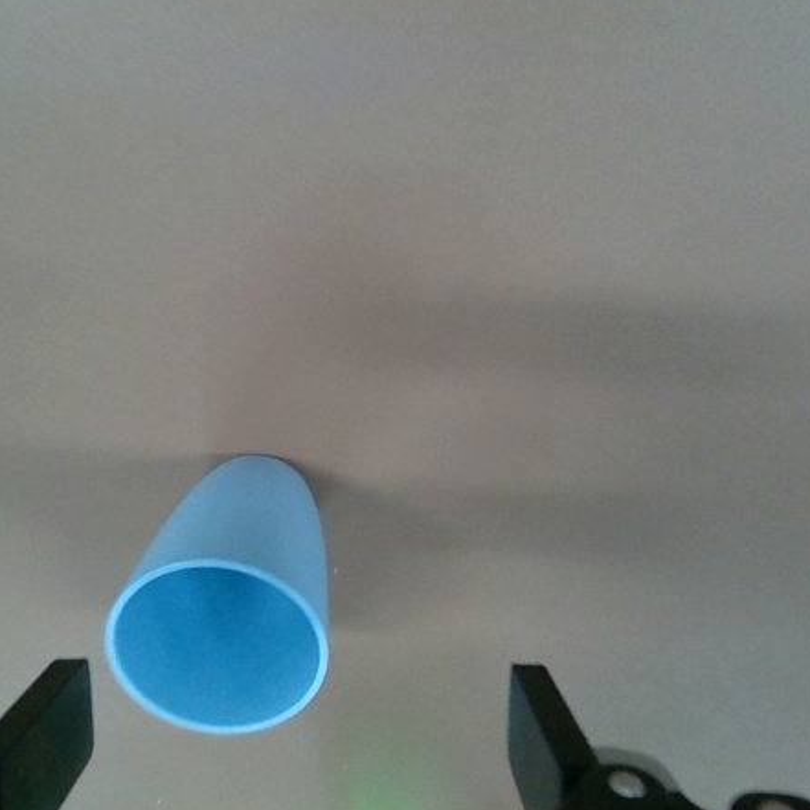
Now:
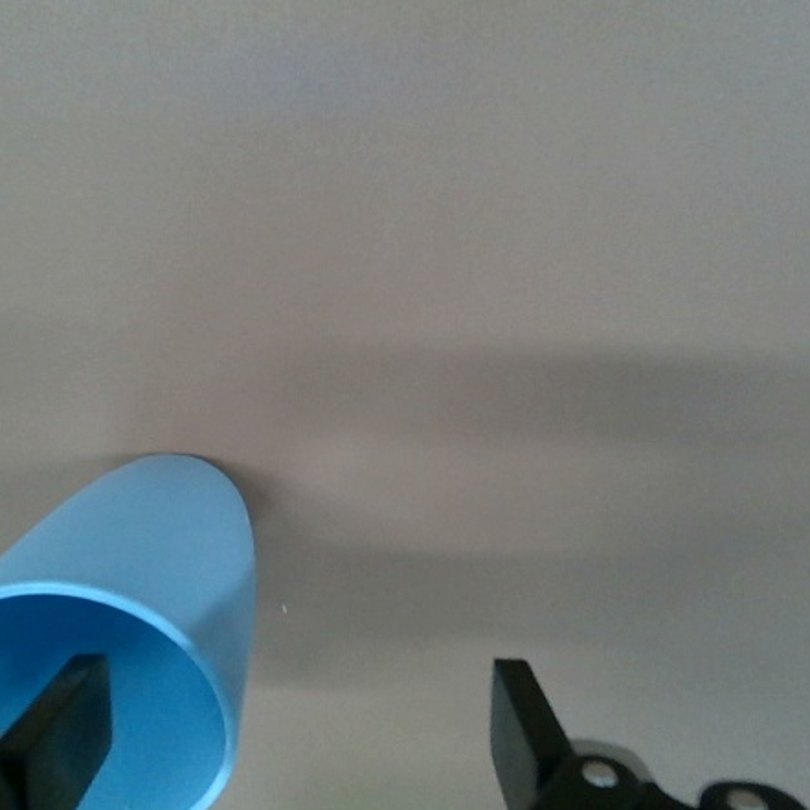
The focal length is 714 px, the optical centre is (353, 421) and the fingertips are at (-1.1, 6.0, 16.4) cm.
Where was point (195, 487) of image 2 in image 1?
[277, 481]
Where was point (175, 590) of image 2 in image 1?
[285, 562]
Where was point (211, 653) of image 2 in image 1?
[313, 606]
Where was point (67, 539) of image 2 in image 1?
[203, 526]
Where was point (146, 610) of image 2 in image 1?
[272, 578]
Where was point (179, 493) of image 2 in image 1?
[267, 486]
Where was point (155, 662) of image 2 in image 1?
[270, 613]
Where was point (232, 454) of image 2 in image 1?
[301, 453]
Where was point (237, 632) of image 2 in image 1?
[322, 591]
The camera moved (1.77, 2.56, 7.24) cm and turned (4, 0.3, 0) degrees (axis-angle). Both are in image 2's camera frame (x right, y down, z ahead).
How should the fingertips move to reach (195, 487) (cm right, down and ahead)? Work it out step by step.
Same point in image 1: (277, 481)
Lens distortion: small
Corrected for the turn = (277, 481) rotated by (-4, -0.3, 0) degrees = (273, 532)
Parallax in x = 273 − 195 = 78 px
Pixels from centre = 273 − 353 = -80 px
Depth = (focal length × move right − pixels from centre × move ahead) ÷ parallax = (714 × 1.77 − (-80) × 7.24) ÷ 78 = (1263.78 − (-579.2)) ÷ 78 = 1842.98 ÷ 78 = 23.6 cm
Right of the camera = (x − centre x) × depth ÷ focal length = (195 − 353) × 23.6 ÷ 714 = -5.2 cm
Down from the camera = (y − centre y) × depth ÷ focal length = (487 − 421) × 23.6 ÷ 714 = 2.2 cm
Offset = (right, down, depth) − fingertips = (-5.2, 2.2, 23.6) − (-1.1, 6.0, 16.4) = (-4.1, -3.8, 7.2) cm
If I closed now, would that point be between the fingertips? no
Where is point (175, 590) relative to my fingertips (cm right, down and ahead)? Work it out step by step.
Same point in image 1: (285, 562)
Lens distortion: small
Corrected for the turn = (285, 562) rotated by (-4, -0.3, 0) degrees = (280, 615)
Parallax in x = 280 − 175 = 105 px
Pixels from centre = 280 − 353 = -73 px
Depth = (focal length × move right − pixels from centre × move ahead) ÷ parallax = (714 × 1.77 − (-73) × 7.24) ÷ 105 = (1263.78 − (-528.52)) ÷ 105 = 1792.3 ÷ 105 = 17.1 cm
Right of the camera = (x − centre x) × depth ÷ focal length = (175 − 353) × 17.1 ÷ 714 = -4.3 cm
Down from the camera = (y − centre y) × depth ÷ focal length = (590 − 421) × 17.1 ÷ 714 = 4.0 cm
Offset = (right, down, depth) − fingertips = (-4.3, 4.0, 17.1) − (-1.1, 6.0, 16.4) = (-3.2, -2.0, 0.7) cm
If I closed now, would that point be between the fingertips? no
